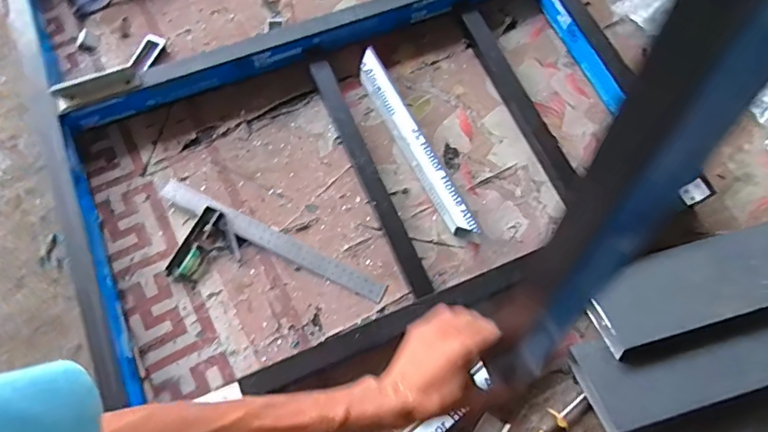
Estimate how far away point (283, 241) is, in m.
0.609
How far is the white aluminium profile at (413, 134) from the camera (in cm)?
66.1
